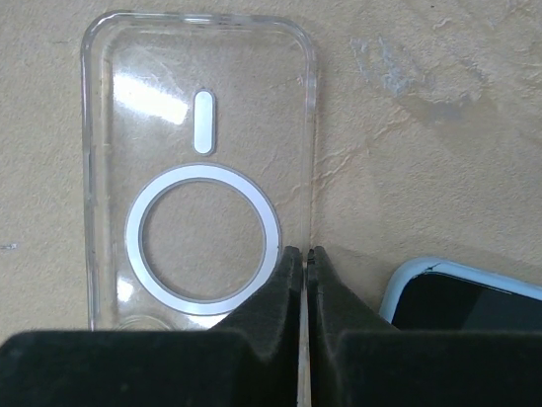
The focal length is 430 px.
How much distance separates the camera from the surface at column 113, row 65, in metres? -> about 0.154 metres
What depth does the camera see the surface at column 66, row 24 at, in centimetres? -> about 15.4 centimetres
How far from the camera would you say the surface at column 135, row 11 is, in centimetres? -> about 15.0 centimetres
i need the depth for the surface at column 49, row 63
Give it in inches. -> about 6.2 inches
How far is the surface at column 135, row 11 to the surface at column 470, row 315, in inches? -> about 6.0 inches
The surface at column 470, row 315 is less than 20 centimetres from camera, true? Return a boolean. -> true
